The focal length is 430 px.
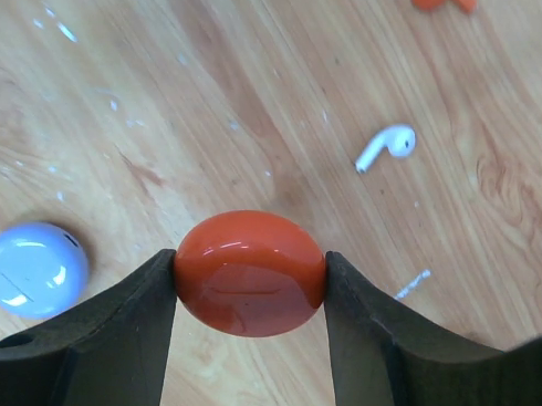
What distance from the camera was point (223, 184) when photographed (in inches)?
8.75

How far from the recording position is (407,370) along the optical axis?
0.205 feet

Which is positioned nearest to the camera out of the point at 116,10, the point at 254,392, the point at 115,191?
the point at 116,10

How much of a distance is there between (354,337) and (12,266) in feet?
0.58

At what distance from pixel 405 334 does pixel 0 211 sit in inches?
8.50

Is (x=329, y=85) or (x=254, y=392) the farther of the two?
(x=254, y=392)

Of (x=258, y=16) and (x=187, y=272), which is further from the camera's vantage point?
(x=258, y=16)

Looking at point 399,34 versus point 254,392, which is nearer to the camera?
point 399,34

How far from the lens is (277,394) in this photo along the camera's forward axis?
25.7cm

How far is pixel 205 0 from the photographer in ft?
0.66

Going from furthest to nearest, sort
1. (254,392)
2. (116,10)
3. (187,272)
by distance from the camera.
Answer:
(254,392) → (116,10) → (187,272)

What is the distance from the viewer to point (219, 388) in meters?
0.25

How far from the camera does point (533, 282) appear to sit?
0.25 meters

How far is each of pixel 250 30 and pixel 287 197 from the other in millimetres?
84

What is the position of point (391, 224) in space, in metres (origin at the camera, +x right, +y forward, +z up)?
(0.065, 0.233, -0.011)

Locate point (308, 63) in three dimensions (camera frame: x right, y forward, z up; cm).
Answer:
(1.8, 21.0, 6.8)

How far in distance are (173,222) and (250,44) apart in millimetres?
98

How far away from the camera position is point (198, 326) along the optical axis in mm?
242

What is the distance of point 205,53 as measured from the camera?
0.675ft

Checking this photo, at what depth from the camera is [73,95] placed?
207 millimetres

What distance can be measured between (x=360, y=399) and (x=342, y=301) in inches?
1.03

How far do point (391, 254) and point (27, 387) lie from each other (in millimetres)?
208

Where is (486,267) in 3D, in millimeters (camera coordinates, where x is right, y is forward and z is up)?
(123, 244, -37)
